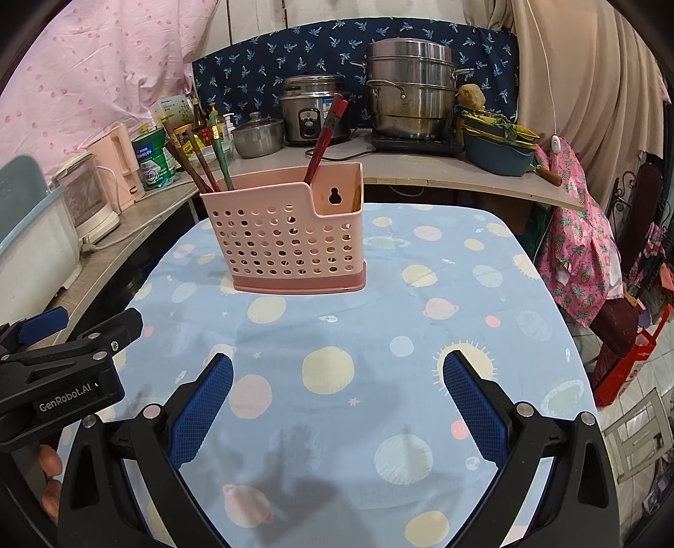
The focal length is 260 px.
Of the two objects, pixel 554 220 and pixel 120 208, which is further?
pixel 554 220

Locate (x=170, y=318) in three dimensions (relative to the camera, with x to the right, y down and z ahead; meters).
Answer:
(-0.242, 0.050, 0.318)

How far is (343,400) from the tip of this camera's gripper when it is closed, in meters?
0.120

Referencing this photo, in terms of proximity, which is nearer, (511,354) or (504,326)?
(511,354)

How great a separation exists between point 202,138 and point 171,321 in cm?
87.6

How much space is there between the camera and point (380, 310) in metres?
0.301

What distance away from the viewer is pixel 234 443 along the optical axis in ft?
0.640

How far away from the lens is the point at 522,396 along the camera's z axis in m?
0.197

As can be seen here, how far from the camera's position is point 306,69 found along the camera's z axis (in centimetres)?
80.9

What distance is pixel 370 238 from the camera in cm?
41.7

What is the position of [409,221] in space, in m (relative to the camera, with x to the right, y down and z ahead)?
(0.127, -0.112, 0.453)

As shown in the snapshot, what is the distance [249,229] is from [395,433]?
260mm

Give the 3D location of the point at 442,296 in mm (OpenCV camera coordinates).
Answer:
(129, 16, 309)

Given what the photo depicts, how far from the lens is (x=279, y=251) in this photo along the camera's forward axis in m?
0.298

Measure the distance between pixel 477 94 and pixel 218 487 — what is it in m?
1.085

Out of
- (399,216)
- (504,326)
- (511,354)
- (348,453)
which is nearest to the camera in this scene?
(348,453)

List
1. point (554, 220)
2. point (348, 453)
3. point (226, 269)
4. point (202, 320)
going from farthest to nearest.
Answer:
point (554, 220), point (226, 269), point (202, 320), point (348, 453)

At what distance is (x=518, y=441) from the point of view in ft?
0.165

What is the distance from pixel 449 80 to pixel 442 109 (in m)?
0.100

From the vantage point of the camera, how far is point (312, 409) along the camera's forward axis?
0.221 m

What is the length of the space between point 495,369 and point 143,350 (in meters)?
0.434

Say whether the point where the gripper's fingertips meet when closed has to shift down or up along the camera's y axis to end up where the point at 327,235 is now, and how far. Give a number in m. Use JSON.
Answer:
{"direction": "up", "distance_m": 0.088}

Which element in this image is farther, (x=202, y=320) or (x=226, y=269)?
(x=226, y=269)

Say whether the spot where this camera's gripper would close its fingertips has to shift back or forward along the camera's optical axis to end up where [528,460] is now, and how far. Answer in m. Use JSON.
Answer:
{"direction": "back", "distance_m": 0.087}

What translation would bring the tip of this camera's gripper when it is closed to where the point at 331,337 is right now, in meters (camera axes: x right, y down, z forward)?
(-0.009, 0.023, 0.150)

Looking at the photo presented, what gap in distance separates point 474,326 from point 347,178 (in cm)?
22.9

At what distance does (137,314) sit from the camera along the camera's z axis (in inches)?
4.94
